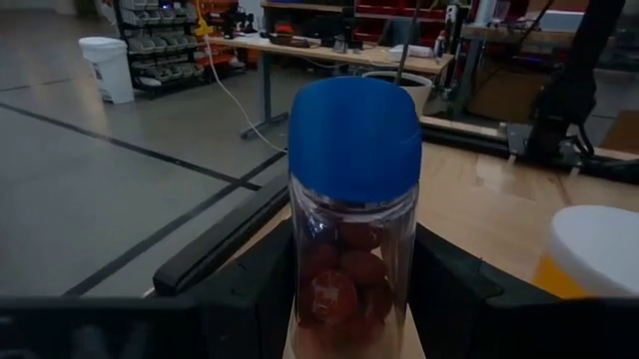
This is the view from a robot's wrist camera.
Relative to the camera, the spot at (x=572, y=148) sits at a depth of sixty-three centimetres.
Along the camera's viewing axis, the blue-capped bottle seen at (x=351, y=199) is eight centimetres out.
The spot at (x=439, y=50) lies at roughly two hundred thirty-seven centimetres from the camera.
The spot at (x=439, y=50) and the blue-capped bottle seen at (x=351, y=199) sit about two hundred sixty-four centimetres from each other.
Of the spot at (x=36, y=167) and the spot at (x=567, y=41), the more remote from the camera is the spot at (x=36, y=167).
